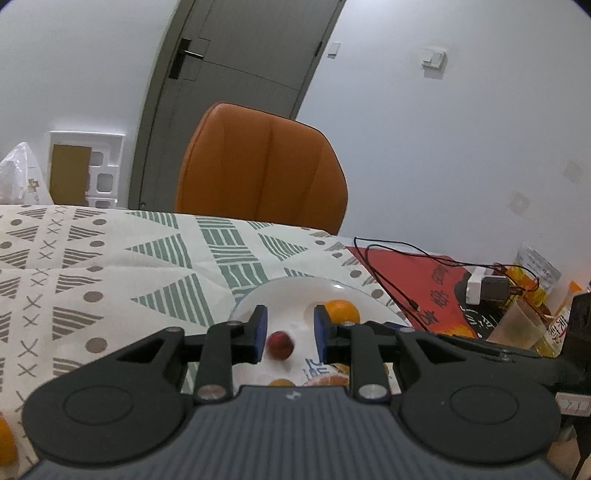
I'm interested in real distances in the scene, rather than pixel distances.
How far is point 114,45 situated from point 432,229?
65.50 inches

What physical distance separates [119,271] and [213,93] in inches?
54.17

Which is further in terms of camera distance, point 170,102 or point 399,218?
point 170,102

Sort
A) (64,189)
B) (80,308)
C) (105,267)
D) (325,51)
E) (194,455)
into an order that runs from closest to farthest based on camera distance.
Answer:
(194,455), (80,308), (105,267), (64,189), (325,51)

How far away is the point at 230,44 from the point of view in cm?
114.6

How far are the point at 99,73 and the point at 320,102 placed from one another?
4.023 feet

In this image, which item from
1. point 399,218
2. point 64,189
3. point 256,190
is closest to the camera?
point 256,190

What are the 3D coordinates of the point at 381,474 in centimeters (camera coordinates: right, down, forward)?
(1.6, 4.0, 3.4)

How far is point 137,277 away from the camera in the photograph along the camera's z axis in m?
0.238

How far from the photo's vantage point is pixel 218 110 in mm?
543

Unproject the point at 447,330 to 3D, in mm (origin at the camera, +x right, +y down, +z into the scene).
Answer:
(251, 135, 382)

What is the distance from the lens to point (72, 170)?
42.20 inches

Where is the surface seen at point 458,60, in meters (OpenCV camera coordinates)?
(0.595, -0.670, 0.681)

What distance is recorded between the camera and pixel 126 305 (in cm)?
20.4

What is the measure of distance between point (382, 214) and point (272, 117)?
588mm

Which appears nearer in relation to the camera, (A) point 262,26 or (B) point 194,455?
(B) point 194,455

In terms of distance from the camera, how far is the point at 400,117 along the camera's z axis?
3.082 feet

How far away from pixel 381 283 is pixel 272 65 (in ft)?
4.679

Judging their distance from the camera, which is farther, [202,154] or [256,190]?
[256,190]

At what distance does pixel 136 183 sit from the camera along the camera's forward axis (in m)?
1.361

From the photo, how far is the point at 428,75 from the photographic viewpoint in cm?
80.5

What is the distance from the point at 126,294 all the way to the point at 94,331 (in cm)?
5.1

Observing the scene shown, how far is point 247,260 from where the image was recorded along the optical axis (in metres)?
0.335
